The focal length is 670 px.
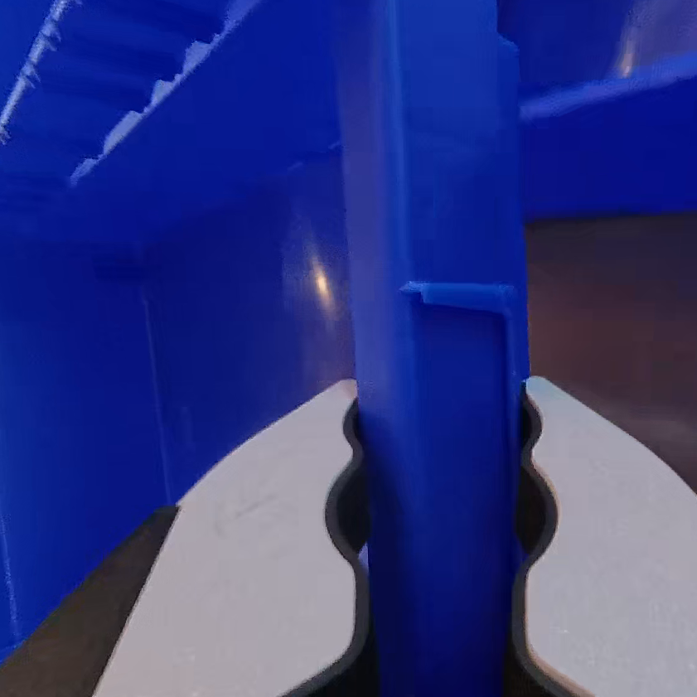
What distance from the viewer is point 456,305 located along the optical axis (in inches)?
4.28

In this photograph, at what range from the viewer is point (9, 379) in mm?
334

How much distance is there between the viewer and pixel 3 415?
0.332 meters

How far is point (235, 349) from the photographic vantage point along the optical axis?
270 mm

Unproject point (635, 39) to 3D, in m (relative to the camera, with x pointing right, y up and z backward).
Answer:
(0.124, 0.127, -0.283)

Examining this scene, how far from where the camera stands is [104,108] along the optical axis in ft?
0.689

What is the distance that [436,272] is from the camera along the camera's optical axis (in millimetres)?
109

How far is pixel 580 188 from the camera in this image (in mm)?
237

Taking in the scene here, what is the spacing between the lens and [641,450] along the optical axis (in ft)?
0.323

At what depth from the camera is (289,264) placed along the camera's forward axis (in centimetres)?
23.0
